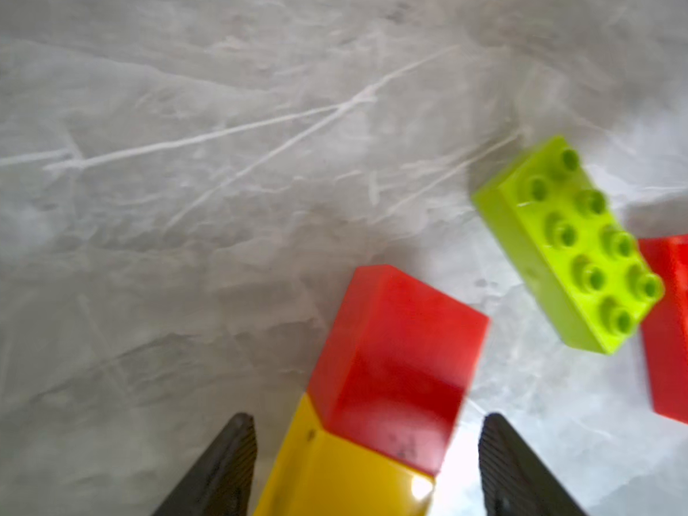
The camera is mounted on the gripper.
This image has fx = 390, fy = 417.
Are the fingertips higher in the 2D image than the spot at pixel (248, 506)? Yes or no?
yes

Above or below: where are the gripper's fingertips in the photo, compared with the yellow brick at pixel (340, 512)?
above

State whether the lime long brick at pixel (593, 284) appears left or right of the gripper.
right

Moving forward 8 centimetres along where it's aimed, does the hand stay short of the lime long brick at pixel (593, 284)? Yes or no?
no

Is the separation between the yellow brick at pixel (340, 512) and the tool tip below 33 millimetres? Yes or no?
yes

